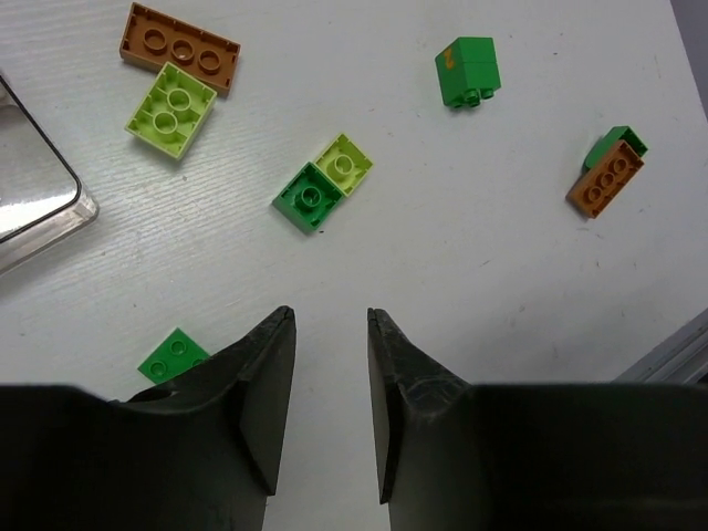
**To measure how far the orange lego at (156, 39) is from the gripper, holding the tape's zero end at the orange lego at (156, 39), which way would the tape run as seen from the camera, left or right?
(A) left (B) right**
(B)

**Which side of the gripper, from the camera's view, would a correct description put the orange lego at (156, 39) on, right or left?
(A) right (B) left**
(B)

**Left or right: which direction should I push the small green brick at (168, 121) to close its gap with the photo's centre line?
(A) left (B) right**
(B)

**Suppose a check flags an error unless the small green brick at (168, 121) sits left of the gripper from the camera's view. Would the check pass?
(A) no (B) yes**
(B)

